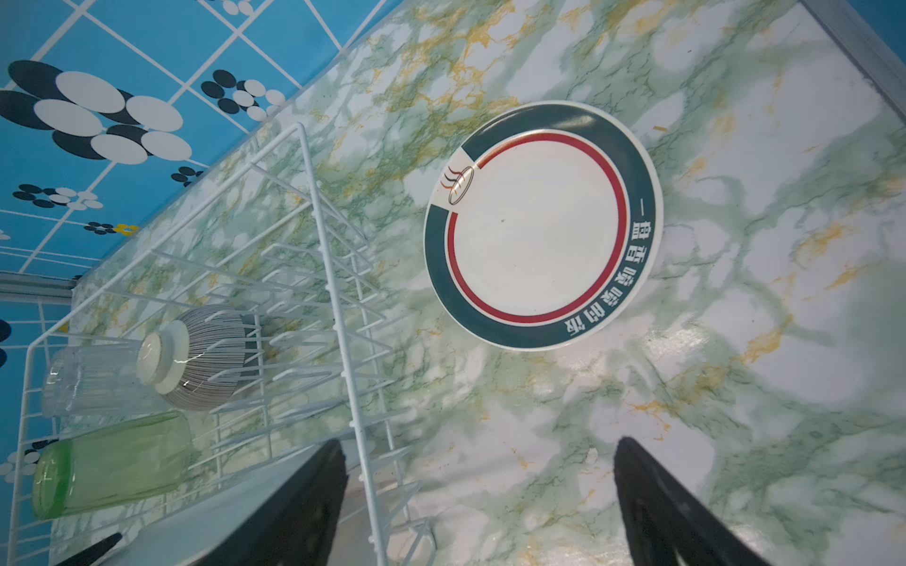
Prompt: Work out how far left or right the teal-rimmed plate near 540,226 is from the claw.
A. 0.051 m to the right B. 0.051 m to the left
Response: A

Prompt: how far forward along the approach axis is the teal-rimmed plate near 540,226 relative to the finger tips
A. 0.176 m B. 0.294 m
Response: A

